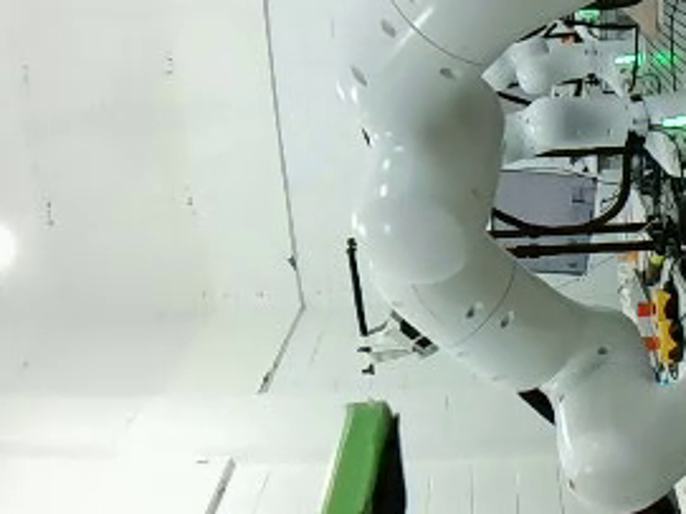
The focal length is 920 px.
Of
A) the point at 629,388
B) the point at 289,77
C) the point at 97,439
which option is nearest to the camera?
the point at 629,388

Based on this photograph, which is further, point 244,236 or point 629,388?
point 244,236

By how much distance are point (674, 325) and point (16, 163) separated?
3.810m

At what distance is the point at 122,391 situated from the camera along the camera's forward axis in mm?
4370

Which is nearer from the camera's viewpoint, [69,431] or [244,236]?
[69,431]

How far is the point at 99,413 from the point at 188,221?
1126 mm

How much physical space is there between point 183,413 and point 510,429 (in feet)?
4.879

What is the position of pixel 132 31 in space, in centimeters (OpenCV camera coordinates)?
(-106.9, -109.0, 439.5)

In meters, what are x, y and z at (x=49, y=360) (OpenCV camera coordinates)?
(-1.554, 0.546, 4.651)

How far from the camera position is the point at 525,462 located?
12.073 feet

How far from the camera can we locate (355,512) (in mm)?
113

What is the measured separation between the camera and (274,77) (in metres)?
4.386

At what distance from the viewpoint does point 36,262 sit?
498.7 centimetres

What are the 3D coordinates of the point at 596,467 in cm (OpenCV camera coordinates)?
(22.4, 19.3, 79.3)

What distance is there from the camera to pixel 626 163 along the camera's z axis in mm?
2064

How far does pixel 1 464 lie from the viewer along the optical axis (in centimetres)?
389.8

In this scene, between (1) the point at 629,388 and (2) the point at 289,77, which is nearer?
(1) the point at 629,388

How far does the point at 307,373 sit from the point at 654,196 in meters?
2.385

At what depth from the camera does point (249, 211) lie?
4688 millimetres

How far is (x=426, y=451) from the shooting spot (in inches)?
150.55

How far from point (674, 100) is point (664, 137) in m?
0.109

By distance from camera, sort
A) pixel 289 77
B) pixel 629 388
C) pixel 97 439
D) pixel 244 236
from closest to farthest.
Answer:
pixel 629 388
pixel 97 439
pixel 289 77
pixel 244 236

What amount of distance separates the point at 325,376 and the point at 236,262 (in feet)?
2.815
